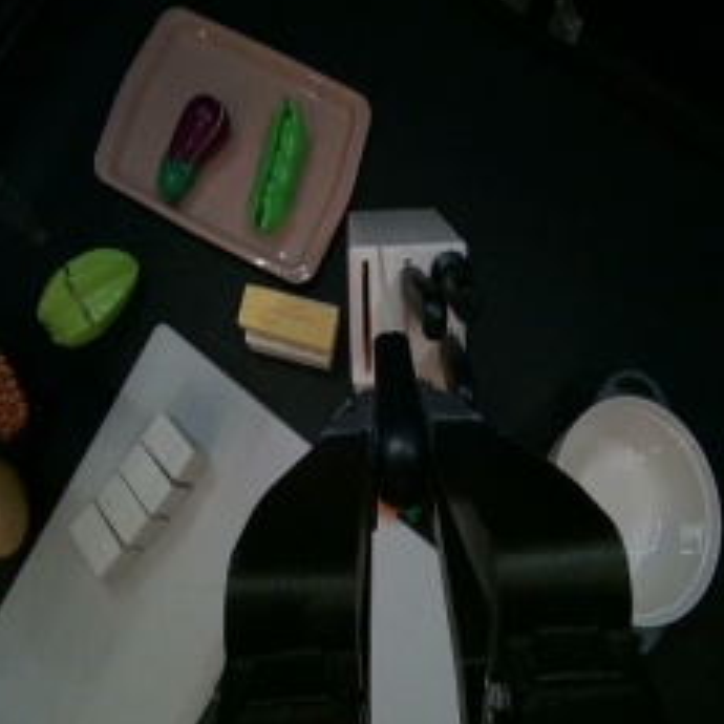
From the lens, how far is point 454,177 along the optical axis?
1.445 ft

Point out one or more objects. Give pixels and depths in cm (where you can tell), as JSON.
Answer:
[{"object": "knife block", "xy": [410, 281]}, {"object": "white bowl", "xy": [646, 486], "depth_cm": 37.9}, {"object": "cleaver", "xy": [407, 627], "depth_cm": 37.5}]

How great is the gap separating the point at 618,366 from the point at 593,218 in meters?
0.101

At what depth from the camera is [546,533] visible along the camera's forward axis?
76mm

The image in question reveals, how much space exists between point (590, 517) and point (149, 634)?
0.381 m

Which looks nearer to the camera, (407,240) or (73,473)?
(407,240)

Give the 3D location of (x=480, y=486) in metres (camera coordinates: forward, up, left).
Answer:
(0.088, -0.017, -0.021)

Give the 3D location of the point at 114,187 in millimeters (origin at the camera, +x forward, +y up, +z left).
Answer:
(431, 114, 215)

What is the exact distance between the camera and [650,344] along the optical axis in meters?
0.408

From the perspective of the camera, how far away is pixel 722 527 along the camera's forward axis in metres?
0.382

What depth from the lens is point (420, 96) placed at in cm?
45.5

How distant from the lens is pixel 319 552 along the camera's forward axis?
0.076 metres

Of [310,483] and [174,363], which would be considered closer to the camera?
[310,483]

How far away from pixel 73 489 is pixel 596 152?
0.494 metres

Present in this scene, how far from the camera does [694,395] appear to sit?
1.311 ft

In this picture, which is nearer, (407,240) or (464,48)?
(407,240)

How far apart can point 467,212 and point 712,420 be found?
24.0cm

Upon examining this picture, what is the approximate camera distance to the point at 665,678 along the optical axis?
0.365 metres
